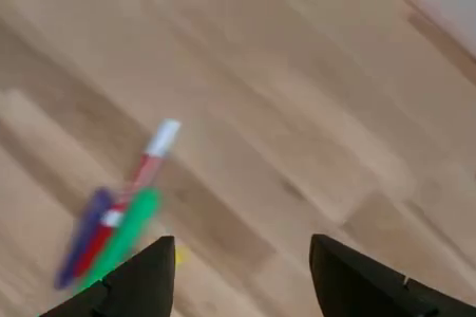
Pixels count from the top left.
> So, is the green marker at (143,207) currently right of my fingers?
no
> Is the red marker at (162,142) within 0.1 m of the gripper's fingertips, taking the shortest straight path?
no
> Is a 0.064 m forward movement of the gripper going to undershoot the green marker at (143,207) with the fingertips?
yes
